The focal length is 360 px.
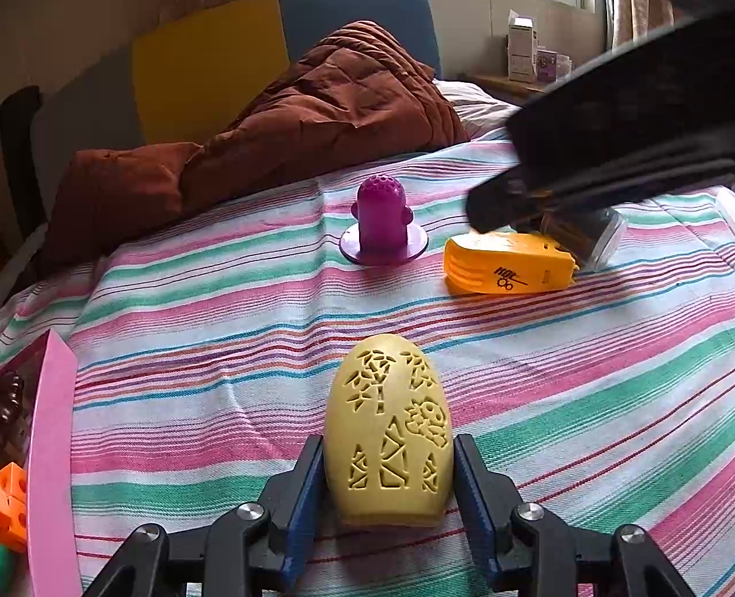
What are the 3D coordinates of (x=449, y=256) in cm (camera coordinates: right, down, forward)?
(4.2, -2.2, 18.0)

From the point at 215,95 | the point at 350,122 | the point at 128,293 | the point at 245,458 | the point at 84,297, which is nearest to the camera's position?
the point at 245,458

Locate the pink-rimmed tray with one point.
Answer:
(51, 465)

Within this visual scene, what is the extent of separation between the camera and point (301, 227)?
0.828ft

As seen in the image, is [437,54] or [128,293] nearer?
[128,293]

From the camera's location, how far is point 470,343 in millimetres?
154

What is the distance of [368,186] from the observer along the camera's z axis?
0.201 meters

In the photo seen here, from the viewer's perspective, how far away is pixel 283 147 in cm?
29.9

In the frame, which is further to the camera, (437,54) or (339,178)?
(437,54)

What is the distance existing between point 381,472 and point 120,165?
0.338 metres

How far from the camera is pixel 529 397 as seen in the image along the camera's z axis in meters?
0.128

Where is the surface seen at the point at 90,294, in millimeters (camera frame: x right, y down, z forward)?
(-243, -14, 244)

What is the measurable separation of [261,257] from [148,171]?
0.567 feet

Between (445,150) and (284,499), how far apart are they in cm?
33.8

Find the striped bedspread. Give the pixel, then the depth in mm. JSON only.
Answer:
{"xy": [599, 384], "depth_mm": 127}

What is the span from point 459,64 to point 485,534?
130.0 centimetres

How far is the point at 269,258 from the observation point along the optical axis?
224 millimetres

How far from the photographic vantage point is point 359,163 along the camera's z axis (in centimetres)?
33.4

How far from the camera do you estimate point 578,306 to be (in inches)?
6.55

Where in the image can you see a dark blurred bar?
(657, 136)
